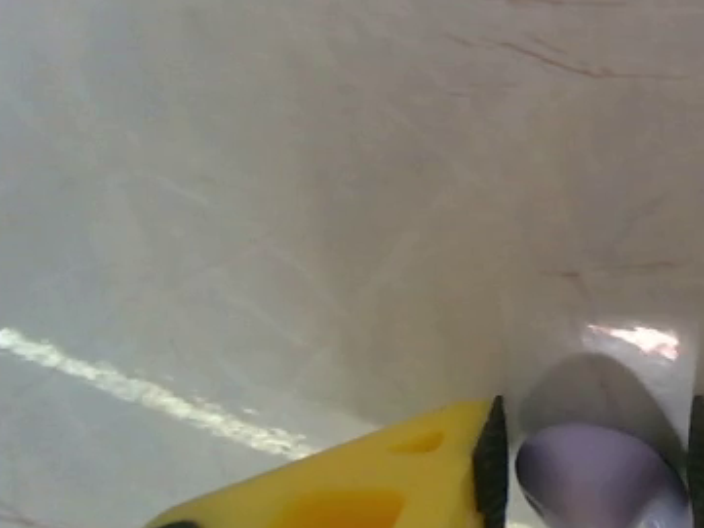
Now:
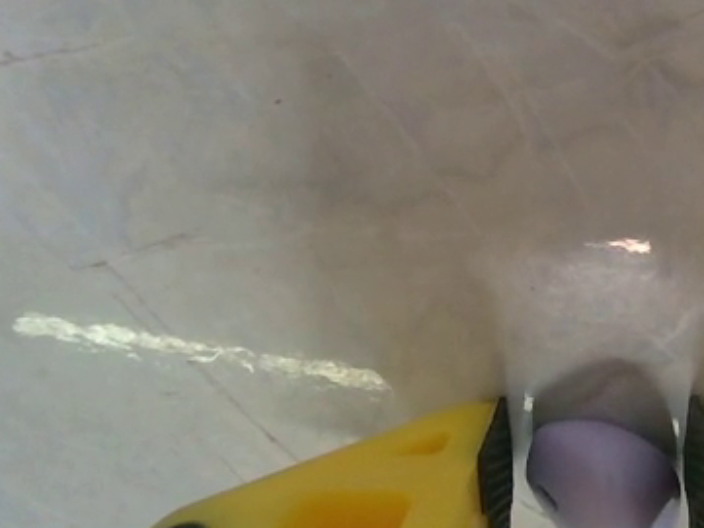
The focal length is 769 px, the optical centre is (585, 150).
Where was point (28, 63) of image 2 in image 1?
[615, 81]
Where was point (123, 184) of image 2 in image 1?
[639, 205]
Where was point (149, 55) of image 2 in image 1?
out of view
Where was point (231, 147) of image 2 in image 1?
out of view
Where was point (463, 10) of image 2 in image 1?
out of view
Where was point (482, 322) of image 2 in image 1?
out of view
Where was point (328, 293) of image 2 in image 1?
out of view
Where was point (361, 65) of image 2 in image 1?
out of view
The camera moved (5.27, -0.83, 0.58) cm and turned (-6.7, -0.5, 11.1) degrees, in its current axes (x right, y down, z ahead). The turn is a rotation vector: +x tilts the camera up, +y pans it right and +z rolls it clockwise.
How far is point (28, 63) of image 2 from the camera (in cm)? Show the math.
In image 1: (615, 81)
Lens distortion: too large to triangulate
Depth ≈ 7.0 cm
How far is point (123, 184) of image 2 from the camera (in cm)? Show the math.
In image 1: (639, 205)
Lens distortion: small
Corrected for the turn = (639, 205) rotated by (6.7, 0.5, -11.1) degrees = (647, 103)
Disparity in x = 647 − 123 = 524 px
Pixels from centre = 647 − 585 = 62 px
Depth = (focal length × move right − pixels from centre × move ahead) ÷ disparity = (769 × 5.27 − 62 × 0.58) ÷ 524 = (4052.63 − 35.96) ÷ 524 = 4016.67 ÷ 524 = 7.7 cm
